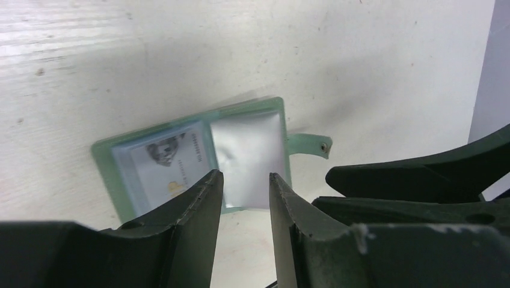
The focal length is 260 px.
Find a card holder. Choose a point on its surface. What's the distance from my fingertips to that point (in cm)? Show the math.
Where the fingertips would meet: at (244, 176), depth ≈ 14.9 cm
Card holder: at (233, 139), depth ≈ 23.9 cm
Ahead = object depth − fingertip depth = 23.9 − 14.9 = 9.0 cm
Right of the fingertips ≈ -1.4 cm
Down from the fingertips ≈ -2.4 cm
Total distance = √(ahead² + right² + down²) = √(9.0² + (-1.4)² + (-2.4)²) = 9.4 cm
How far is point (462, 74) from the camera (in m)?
0.433
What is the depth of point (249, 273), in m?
0.305
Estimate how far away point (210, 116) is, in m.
0.227
